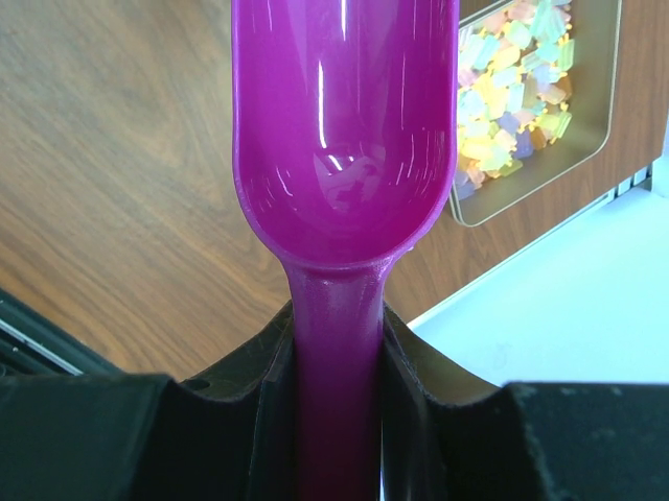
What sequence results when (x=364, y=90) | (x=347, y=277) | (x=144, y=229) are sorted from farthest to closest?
(x=144, y=229) → (x=364, y=90) → (x=347, y=277)

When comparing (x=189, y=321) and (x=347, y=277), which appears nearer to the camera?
(x=347, y=277)

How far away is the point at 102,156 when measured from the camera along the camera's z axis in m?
0.30

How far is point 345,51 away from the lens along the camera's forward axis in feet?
0.39

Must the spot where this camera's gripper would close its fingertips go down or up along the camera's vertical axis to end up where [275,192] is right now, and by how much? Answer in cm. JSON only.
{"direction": "up", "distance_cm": 3.6}

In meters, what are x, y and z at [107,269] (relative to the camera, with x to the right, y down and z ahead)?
(-0.199, 0.011, 0.344)

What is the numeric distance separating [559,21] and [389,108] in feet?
1.17

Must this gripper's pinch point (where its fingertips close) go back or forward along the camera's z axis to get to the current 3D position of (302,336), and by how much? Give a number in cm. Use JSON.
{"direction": "back", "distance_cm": 4.6}

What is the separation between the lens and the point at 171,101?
297 mm

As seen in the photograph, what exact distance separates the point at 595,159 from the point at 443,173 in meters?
0.51

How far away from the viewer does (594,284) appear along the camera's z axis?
0.54 m

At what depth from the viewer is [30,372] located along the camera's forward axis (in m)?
0.36

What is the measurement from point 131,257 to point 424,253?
30.6 cm

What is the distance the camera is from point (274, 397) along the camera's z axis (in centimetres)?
7.3

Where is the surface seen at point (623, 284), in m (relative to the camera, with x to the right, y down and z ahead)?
(0.364, 0.035, 0.528)

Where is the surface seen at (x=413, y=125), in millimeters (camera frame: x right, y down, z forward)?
(20, -37, 116)

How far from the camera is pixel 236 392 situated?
0.07 m

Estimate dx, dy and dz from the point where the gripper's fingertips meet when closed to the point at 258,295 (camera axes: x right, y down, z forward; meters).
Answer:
(-0.084, 0.022, 0.271)

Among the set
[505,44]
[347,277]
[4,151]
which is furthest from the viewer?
[505,44]

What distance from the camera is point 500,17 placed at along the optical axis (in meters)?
0.35

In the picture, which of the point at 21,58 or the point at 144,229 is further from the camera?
the point at 144,229

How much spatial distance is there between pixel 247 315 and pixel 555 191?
1.325 feet

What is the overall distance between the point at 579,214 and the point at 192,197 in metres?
0.52

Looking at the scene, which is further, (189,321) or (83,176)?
(189,321)

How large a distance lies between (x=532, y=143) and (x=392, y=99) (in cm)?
38.3

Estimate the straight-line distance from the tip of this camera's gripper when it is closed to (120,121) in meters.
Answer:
0.24

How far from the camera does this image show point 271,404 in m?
0.07
